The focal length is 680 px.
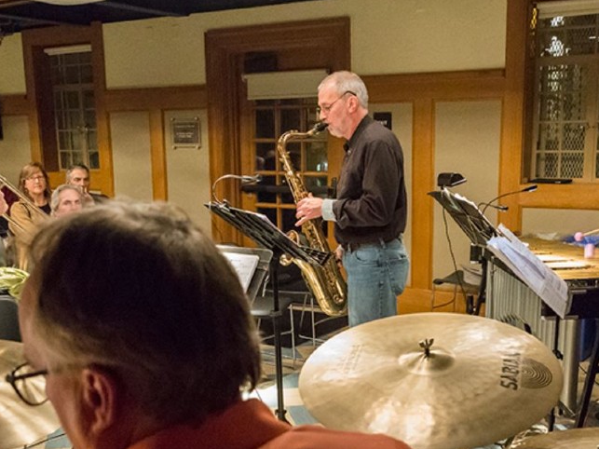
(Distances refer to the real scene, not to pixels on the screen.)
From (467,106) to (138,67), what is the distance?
3.18 m

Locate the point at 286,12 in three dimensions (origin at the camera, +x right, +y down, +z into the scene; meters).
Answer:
(-0.11, -1.76, 5.59)

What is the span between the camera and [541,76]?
501 centimetres

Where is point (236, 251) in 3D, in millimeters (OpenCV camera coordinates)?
(-281, 121, 3030)

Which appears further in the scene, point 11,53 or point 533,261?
point 11,53

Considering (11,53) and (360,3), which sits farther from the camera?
(11,53)

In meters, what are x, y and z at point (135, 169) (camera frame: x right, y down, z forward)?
(-1.62, -0.55, 6.70)

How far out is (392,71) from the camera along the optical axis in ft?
17.3

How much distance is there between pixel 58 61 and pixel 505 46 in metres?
4.74

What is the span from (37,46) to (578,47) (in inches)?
204

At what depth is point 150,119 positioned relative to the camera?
6.48 m

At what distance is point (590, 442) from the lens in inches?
55.8

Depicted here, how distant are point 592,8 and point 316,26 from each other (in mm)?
2071

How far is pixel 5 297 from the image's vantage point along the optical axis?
9.65 feet

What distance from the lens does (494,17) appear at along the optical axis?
4814mm

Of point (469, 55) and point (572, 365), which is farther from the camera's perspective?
point (469, 55)

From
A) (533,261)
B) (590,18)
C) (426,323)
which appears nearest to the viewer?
(426,323)

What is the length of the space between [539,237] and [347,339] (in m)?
2.21

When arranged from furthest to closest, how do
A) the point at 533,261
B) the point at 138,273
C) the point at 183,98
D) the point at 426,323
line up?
1. the point at 183,98
2. the point at 533,261
3. the point at 426,323
4. the point at 138,273

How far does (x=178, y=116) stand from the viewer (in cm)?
633

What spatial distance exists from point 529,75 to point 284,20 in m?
2.03

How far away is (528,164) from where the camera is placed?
501cm

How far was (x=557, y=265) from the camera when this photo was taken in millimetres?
2586
